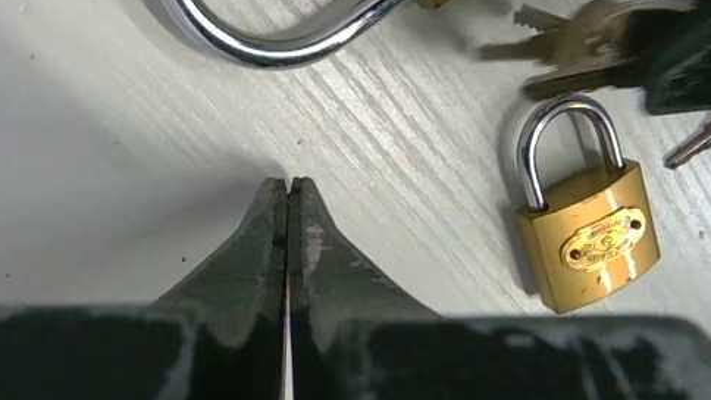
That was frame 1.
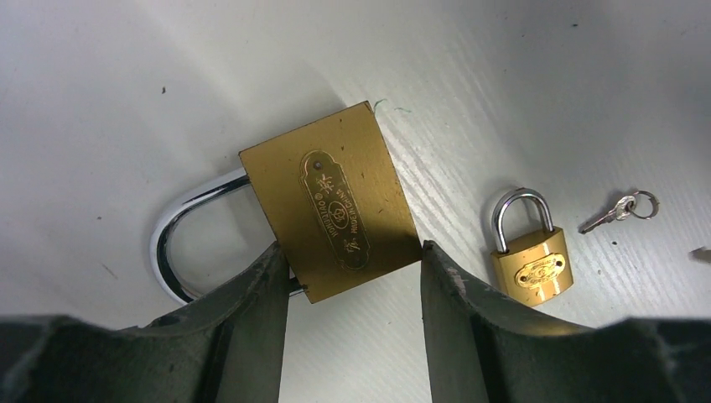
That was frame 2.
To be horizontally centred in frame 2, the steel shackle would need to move left.
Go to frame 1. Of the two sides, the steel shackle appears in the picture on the right.
